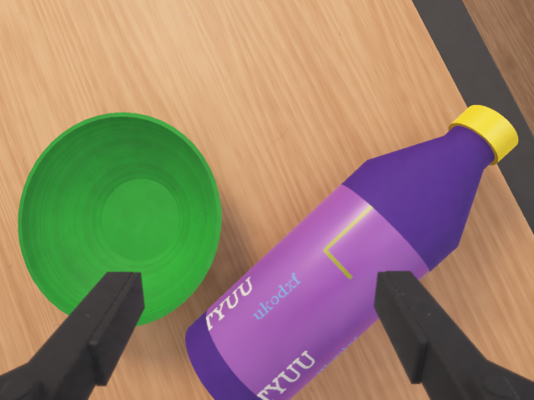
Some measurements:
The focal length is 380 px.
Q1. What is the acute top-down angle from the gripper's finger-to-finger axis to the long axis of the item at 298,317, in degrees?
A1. 43 degrees

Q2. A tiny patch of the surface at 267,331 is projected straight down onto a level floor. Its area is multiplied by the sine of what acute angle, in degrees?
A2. 81 degrees

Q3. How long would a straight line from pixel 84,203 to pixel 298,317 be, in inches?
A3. 6.3 inches

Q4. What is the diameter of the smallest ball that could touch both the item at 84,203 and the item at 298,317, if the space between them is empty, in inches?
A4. 0.5 inches

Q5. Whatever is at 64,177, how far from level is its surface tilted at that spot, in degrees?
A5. 42 degrees

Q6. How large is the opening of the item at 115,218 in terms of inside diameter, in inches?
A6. 4.7 inches

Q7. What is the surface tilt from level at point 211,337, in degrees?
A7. 39 degrees

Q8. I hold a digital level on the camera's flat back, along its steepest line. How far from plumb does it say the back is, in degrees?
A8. 82 degrees

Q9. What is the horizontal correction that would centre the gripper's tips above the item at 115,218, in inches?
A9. 3.9 inches

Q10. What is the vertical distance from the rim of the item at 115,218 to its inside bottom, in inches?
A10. 1.2 inches

